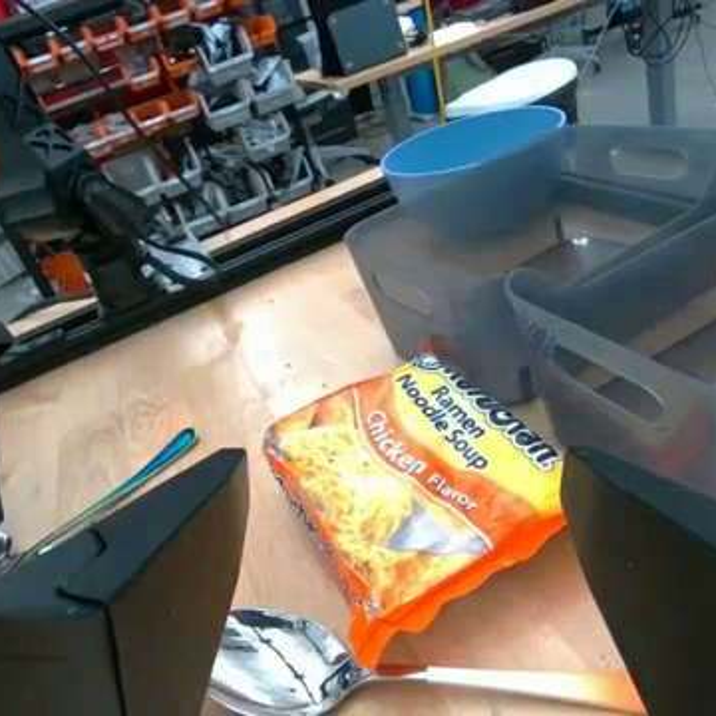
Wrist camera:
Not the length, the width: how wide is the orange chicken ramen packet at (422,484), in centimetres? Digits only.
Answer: 10.1
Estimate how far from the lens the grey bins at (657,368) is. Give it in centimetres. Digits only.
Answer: 20.2
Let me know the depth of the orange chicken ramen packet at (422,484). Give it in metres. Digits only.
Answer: 0.262
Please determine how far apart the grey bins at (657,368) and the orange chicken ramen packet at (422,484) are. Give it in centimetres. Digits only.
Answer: 10.2
